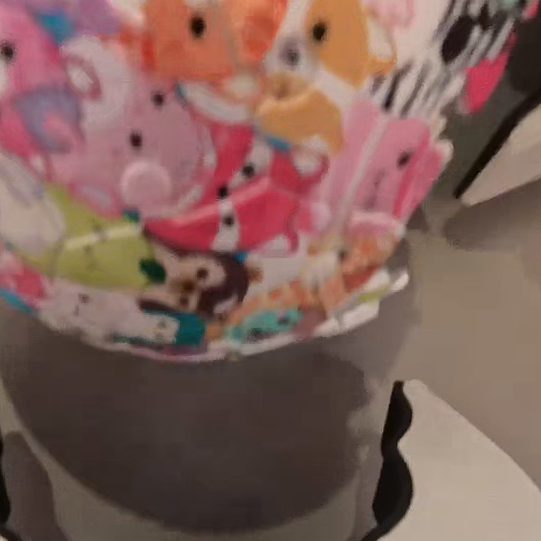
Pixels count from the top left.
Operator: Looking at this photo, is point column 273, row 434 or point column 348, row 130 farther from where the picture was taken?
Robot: It's point column 273, row 434.
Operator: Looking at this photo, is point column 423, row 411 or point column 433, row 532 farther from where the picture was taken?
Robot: It's point column 423, row 411.
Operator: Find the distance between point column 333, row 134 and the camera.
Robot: Looks like 6.8 cm.
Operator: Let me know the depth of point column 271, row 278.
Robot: Its depth is about 7.7 cm.
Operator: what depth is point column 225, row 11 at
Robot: Around 6.0 cm.
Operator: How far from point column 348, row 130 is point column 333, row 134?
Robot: I get 0.2 cm.
